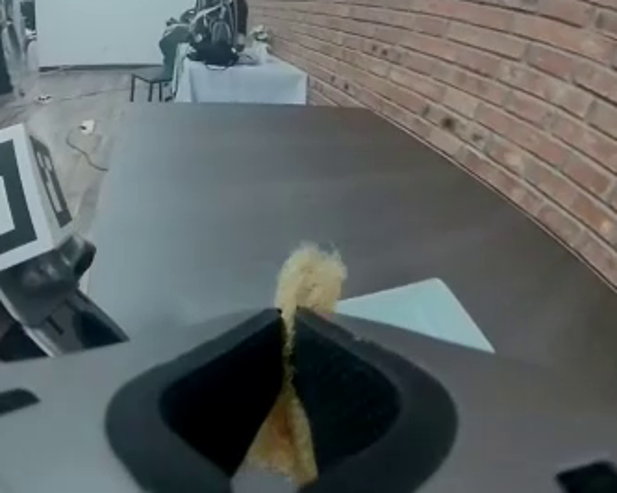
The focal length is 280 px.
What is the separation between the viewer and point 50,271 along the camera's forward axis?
0.408 feet

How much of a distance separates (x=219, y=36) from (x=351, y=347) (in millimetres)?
1445

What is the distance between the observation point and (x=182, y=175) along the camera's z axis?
41.6cm

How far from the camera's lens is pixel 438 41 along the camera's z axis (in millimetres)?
606

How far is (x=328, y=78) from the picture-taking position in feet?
3.457

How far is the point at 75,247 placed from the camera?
0.142 meters

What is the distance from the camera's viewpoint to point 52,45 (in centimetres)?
205.4

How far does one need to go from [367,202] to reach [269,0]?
5.868ft

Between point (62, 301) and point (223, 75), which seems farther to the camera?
point (223, 75)

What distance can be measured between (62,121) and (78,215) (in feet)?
4.385

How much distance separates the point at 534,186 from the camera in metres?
0.528

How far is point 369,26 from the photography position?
790mm

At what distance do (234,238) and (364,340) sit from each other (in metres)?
0.290

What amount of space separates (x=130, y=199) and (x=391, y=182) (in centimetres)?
46.6

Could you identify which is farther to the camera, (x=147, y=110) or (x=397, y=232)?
(x=147, y=110)

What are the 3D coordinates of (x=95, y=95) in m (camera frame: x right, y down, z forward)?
(-2.233, -1.452, 2.139)

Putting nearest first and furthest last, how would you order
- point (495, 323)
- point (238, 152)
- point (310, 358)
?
point (310, 358) < point (495, 323) < point (238, 152)

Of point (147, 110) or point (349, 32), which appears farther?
point (349, 32)

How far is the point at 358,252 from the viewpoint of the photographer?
0.384 m

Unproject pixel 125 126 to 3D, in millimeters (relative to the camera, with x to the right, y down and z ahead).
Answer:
(-390, -235, 481)

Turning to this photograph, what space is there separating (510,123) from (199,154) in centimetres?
68.4

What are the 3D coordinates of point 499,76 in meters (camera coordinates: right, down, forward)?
(0.463, -0.367, 0.512)

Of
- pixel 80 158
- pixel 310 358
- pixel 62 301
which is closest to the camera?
pixel 310 358
